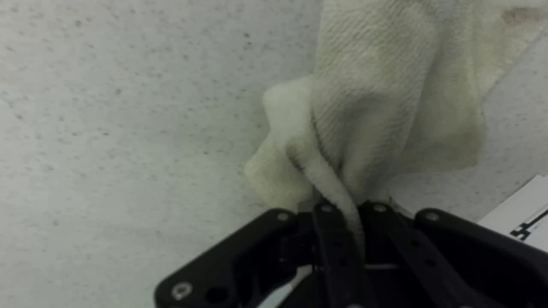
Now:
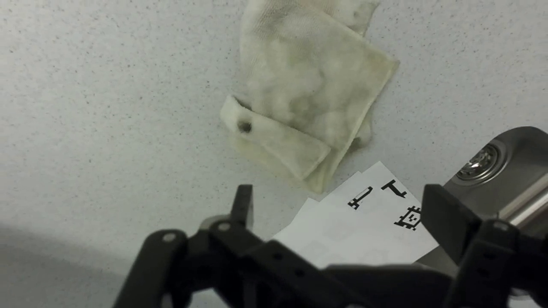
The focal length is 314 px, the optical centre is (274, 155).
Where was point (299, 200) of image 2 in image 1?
hidden
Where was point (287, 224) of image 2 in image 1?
hidden
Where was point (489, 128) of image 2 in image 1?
out of view
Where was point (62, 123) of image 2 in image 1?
out of view
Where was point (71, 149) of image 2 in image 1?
[19, 209]
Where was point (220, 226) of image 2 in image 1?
on the gripper
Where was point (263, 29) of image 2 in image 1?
out of view
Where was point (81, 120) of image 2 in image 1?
[22, 155]
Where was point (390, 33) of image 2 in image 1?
out of view
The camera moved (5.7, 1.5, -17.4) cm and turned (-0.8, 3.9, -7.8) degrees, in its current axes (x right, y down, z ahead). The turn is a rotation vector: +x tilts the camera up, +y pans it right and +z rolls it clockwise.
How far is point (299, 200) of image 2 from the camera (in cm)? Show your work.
Match in image 1: hidden, so can't triangulate
Depth ≈ 42.5 cm
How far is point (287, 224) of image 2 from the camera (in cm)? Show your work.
Match in image 1: hidden, so can't triangulate
Depth ≈ 44.9 cm
